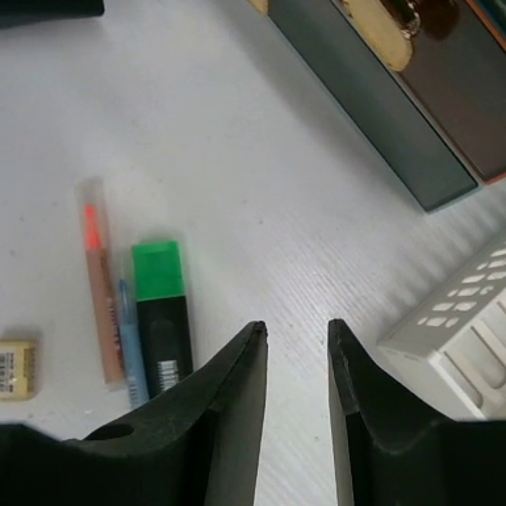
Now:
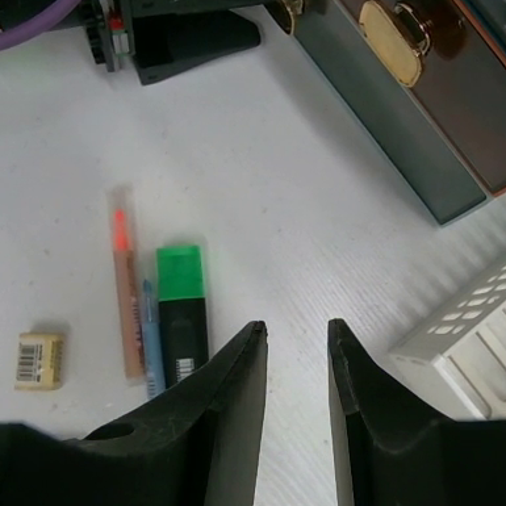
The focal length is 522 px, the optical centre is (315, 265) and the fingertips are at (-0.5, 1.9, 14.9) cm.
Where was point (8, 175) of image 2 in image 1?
out of view
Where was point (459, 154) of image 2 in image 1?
[450, 141]
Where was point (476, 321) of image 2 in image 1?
[470, 314]
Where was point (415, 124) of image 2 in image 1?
[402, 108]
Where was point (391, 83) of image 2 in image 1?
[375, 66]
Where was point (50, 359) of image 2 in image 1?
[23, 367]
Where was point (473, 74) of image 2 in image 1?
[466, 56]
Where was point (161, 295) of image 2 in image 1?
[138, 295]
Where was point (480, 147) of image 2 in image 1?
[472, 134]
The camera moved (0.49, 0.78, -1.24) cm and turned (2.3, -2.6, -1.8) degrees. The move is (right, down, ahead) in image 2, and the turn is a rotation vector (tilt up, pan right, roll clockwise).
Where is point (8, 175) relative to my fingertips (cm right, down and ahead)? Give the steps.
In image 1: out of view, so can't triangulate
Depth by eye: about 31.8 cm
Right of the camera: about -19.0 cm
Down from the camera: about -5.6 cm
From the fingertips = (right, down, depth) - fingertips = (-19.0, -5.6, 31.8) - (-0.5, 1.9, 14.9) = (-18.5, -7.5, 16.9) cm
Would the fingertips close on that exact spot? no
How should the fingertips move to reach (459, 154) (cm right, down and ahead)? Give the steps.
In image 1: (450, 141)
Lens distortion: small
Corrected for the turn = (450, 141) rotated by (-2.3, 2.6, 1.8) degrees = (478, 166)
Disparity in x = 478 - 459 = 19 px
Pixels from centre = 478 - 315 = 163 px
Depth = (focal length * move right - pixels from centre * move ahead) / disparity = (522 * 0.49 - 163 * (-1.24)) / 19 = (255.78 - (-202.12)) / 19 = 457.9 / 19 = 24.1 cm
Right of the camera = (x - centre x) * depth / focal length = (459 - 315) * 24.1 / 522 = 6.6 cm
Down from the camera = (y - centre y) * depth / focal length = (154 - 265) * 24.1 / 522 = -5.1 cm
From the fingertips = (right, down, depth) - fingertips = (6.6, -5.1, 24.1) - (-0.5, 1.9, 14.9) = (7.1, -7.0, 9.2) cm
Would the fingertips close on that exact spot? no
